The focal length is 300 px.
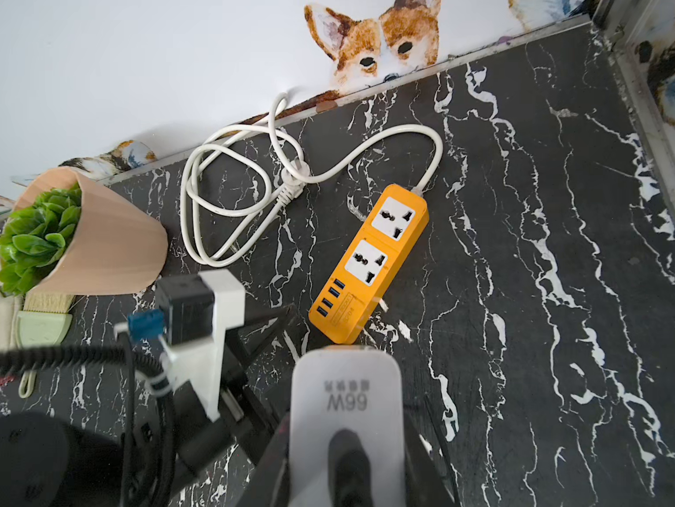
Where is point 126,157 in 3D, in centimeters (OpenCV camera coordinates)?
(-35.3, -15.0, 51.6)

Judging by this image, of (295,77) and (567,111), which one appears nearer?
(567,111)

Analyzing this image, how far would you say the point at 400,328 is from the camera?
0.977 ft

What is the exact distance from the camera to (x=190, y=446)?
7.76 inches

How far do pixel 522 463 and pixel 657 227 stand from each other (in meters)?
0.294

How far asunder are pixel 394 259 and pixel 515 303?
119 millimetres

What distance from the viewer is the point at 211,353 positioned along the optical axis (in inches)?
7.41

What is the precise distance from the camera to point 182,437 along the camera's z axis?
0.199 m

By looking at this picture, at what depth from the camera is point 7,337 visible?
19.77 inches

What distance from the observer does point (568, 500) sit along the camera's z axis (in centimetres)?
5.8

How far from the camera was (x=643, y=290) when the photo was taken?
23.5 cm

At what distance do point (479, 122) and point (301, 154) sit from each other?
0.707ft

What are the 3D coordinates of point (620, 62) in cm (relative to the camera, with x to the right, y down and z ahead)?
(29.6, -18.5, 29.8)

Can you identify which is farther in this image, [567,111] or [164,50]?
[164,50]

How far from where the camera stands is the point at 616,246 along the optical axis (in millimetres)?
250

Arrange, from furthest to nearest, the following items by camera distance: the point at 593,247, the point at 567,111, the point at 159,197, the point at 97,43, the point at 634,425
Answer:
the point at 159,197 > the point at 97,43 > the point at 567,111 > the point at 593,247 > the point at 634,425

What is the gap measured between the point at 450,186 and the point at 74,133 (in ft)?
1.796

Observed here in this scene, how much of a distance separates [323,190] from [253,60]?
0.172 metres

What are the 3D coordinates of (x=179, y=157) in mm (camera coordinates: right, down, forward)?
(-252, -143, 491)

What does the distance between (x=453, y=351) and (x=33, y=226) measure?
0.427 metres

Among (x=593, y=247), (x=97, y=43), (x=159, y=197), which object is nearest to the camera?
(x=593, y=247)

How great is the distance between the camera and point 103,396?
0.414 metres

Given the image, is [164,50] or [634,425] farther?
[164,50]
